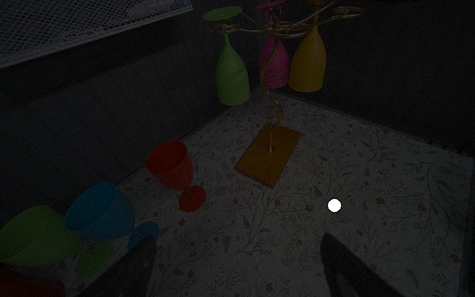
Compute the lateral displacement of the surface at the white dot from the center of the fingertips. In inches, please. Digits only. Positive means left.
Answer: -9.2
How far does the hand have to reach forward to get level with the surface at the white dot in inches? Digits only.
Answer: 9.2
